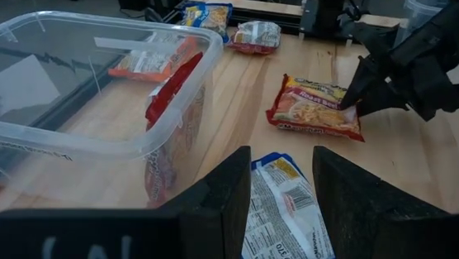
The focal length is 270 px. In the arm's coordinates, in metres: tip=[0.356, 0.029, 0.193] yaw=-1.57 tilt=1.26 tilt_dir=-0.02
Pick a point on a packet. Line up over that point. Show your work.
Packet: at (305, 111)
Where the gripper would land: below the picture
Gap right in the picture ≈ 0.057 m
Gap up in the picture ≈ 0.231 m
Picture right, in the arm's axes = (cos(yaw), sin(yaw)) = (cos(-1.57), sin(-1.57)) = (0.001, -1.000)
Picture up, in the arm's axes = (-sin(yaw), cos(yaw)) = (1.000, 0.001)
Move = gap right * picture right + gap up * picture up = 0.057 * (0.001, -1.000) + 0.231 * (1.000, 0.001) = (0.231, -0.057) m
Goal = tip + move = (0.356, 0.029) + (0.231, -0.057) = (0.587, -0.028) m
Distance to move = sqrt(0.231^2 + (-0.057)^2) = 0.238 m
Lined up to begin with (within 0.02 m)? 0.238 >= 0.02, so no
